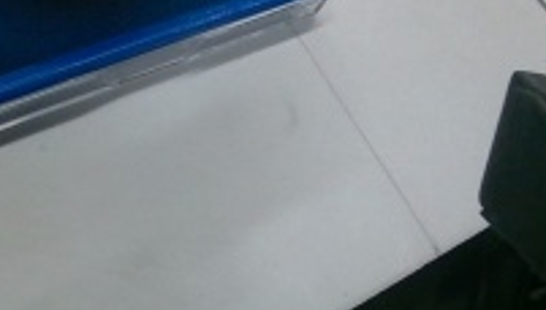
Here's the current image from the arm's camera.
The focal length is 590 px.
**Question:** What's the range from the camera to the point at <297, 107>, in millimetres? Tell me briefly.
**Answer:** The point at <297, 107> sits 200 millimetres from the camera.

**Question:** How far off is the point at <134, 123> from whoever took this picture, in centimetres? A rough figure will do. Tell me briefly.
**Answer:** The estimated depth of the point at <134, 123> from the camera is 18 centimetres.

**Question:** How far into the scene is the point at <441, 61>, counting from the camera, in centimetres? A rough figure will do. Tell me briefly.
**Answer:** The estimated depth of the point at <441, 61> from the camera is 23 centimetres.

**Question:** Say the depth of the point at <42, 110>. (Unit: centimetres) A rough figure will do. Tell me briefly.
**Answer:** In camera coordinates, the point at <42, 110> has a depth of 17 centimetres.

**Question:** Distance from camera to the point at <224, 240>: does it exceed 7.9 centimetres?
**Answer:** Yes

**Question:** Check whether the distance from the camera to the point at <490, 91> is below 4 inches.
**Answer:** No

